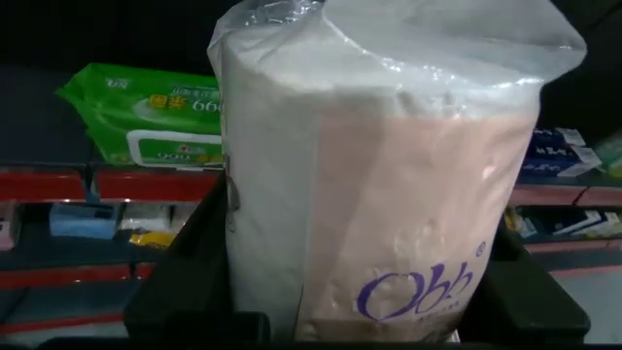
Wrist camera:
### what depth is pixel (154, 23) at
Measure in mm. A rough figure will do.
472 mm.

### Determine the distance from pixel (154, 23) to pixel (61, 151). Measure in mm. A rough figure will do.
238 mm.

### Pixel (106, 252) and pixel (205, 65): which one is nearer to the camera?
Pixel (205, 65).

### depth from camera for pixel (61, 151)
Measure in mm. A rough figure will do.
347 mm.

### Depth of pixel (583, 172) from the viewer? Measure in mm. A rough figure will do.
623 mm.

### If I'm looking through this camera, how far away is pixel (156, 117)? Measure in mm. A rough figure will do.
286 mm.

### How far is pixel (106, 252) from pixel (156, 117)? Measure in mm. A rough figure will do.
529 mm.

